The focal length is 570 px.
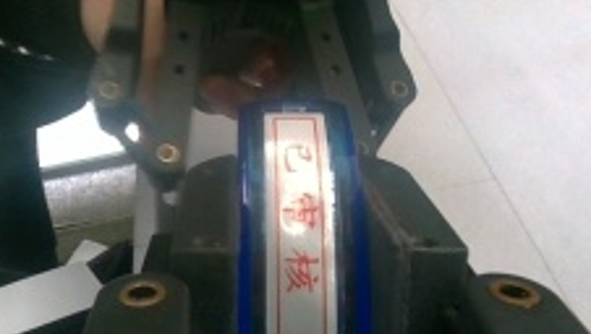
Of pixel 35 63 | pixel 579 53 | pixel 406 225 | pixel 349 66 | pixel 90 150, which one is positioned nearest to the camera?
pixel 406 225

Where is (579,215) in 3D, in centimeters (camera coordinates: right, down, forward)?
(14.0, 2.4, 29.5)

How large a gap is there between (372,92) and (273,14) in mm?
40

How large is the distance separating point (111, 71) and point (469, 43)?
31.0cm

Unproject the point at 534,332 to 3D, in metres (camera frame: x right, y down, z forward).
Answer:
(0.027, 0.019, 0.066)

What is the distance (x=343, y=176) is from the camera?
9.5cm

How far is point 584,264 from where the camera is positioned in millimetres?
276

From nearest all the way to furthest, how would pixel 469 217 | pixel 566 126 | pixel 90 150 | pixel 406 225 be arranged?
1. pixel 406 225
2. pixel 469 217
3. pixel 566 126
4. pixel 90 150

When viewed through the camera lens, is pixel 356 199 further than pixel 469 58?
No

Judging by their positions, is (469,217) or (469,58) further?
(469,58)

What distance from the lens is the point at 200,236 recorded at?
78mm

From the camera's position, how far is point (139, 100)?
15.0 centimetres

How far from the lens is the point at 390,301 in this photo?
0.266 ft

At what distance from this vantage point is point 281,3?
0.570 feet

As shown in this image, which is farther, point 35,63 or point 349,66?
point 35,63

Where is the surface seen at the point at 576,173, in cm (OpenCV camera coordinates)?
(14.7, 0.3, 31.3)

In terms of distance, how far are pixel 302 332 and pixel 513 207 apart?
0.795ft

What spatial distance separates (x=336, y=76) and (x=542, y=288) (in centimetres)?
10.2

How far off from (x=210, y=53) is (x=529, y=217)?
19.8 cm

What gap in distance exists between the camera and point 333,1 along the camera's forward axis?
0.176 metres

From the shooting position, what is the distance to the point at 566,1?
1.381 ft

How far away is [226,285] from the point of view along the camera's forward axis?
76mm

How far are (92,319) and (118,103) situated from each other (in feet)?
0.293
